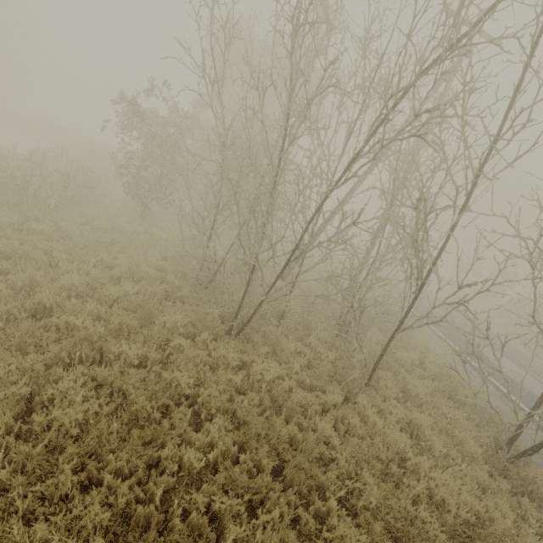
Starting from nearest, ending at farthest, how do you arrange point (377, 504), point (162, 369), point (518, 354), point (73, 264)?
point (377, 504)
point (162, 369)
point (73, 264)
point (518, 354)

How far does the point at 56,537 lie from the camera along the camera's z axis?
2.86 meters

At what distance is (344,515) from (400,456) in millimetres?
2310

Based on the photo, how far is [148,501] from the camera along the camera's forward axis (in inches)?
149

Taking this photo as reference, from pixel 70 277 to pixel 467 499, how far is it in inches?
388

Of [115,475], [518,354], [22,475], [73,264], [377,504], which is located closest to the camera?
[22,475]

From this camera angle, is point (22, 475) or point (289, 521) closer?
point (22, 475)

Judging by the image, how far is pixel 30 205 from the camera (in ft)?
33.6

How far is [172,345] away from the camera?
6.34 meters

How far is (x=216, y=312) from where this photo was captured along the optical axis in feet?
27.1

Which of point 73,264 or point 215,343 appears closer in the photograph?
point 215,343

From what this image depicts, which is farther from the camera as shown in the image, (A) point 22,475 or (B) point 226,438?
(B) point 226,438

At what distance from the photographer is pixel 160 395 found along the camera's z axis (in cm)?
480

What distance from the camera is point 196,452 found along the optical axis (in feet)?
14.2

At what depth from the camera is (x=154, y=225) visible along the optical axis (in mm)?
13891

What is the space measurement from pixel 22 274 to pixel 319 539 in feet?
26.3

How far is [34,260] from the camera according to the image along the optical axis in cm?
734

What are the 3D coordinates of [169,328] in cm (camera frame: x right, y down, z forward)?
(-262, 147, 696)

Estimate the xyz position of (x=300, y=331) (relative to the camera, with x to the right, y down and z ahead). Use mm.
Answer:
(911, 1861, 8445)
